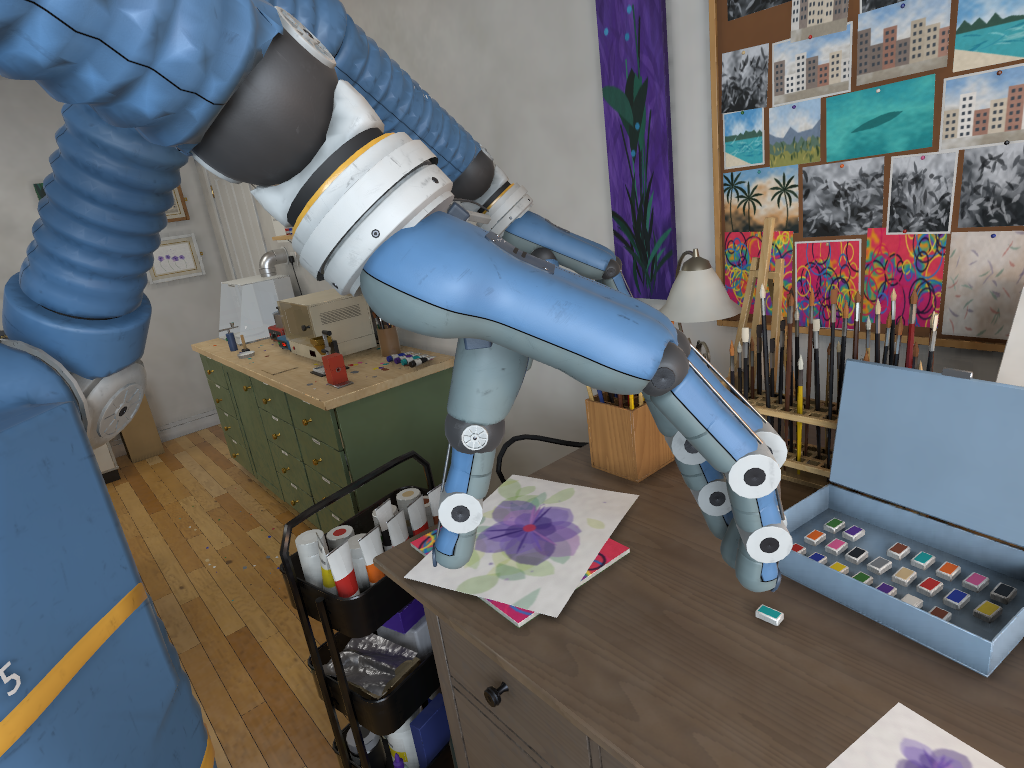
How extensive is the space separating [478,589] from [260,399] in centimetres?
242.1

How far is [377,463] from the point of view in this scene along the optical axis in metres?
2.456

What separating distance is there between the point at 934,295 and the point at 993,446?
20.80 inches

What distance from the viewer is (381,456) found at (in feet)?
8.079

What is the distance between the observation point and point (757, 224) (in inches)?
55.99

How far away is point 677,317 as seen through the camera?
1.366 meters

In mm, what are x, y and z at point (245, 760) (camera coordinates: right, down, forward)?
(-816, 1153, 1846)

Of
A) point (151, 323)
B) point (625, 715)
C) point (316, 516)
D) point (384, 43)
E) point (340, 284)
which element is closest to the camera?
point (340, 284)

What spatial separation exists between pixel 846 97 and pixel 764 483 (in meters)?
1.218

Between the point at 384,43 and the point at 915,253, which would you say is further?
the point at 384,43

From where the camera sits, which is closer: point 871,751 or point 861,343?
point 871,751

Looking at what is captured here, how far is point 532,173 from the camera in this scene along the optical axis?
194.4 centimetres

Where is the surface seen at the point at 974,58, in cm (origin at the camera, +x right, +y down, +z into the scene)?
(80.1, -56.4, 104.4)

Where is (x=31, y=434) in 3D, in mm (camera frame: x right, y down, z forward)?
(-410, 43, 514)

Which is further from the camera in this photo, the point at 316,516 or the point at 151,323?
the point at 151,323

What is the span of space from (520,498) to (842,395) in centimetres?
57.7

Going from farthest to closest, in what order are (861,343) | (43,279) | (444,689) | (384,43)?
(384,43) → (861,343) → (444,689) → (43,279)

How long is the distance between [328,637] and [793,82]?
5.079 feet

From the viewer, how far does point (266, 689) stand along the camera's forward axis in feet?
6.932

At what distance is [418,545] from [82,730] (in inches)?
22.00

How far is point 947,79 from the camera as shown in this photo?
1.079 meters

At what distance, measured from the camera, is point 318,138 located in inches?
11.66

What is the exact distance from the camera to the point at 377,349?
294.2cm
